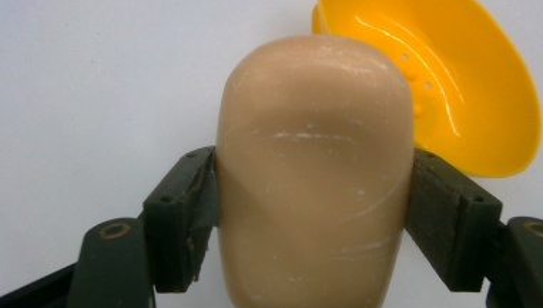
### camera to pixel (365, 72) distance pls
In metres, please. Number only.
0.075

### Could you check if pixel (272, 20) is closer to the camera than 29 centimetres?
Yes.

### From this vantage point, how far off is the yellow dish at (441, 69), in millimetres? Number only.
179

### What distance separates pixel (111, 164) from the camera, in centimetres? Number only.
17.2

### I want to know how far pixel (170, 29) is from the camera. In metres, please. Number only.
0.193

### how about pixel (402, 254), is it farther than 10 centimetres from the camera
Yes.

